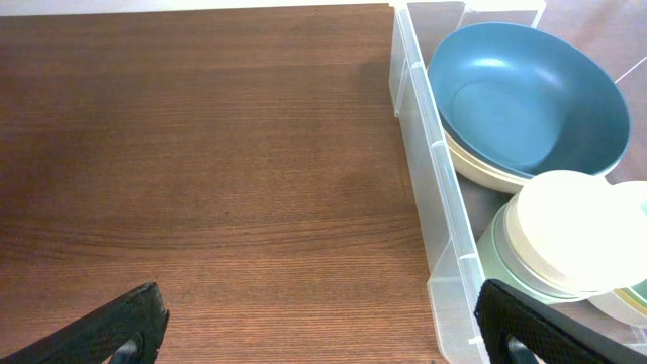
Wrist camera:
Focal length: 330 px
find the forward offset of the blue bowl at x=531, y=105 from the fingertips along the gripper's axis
12.4 inches

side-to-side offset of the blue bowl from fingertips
9.6 inches to the right

